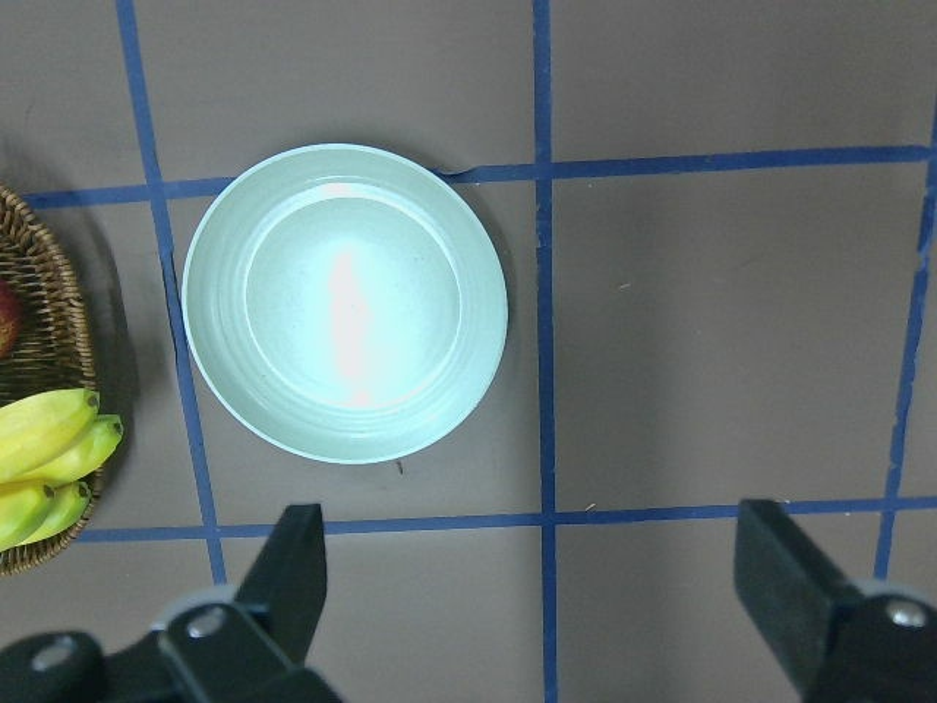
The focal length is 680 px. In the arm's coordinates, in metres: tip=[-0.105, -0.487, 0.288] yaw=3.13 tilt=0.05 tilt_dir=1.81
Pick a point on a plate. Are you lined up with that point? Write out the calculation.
Plate: at (344, 300)
Where the gripper would land: (503, 304)
Gap right in the picture ≈ -0.100 m
Gap up in the picture ≈ 0.002 m
Picture right, in the arm's axes = (cos(yaw), sin(yaw)) = (cos(3.13), sin(3.13)) = (-1.000, 0.012)
Picture up, in the arm's axes = (-sin(yaw), cos(yaw)) = (-0.012, -1.000)
Move = gap right × picture right + gap up × picture up = -0.100 × (-1.000, 0.012) + 0.002 × (-0.012, -1.000) = (0.100, -0.003) m
Target = tip + move = (-0.105, -0.487) + (0.100, -0.003) = (-0.005, -0.490) m
Length of the move = √(0.100² + (-0.003)²) = 0.100 m
Lined up (within 0.02 m)? 0.100 ≥ 0.02, so no
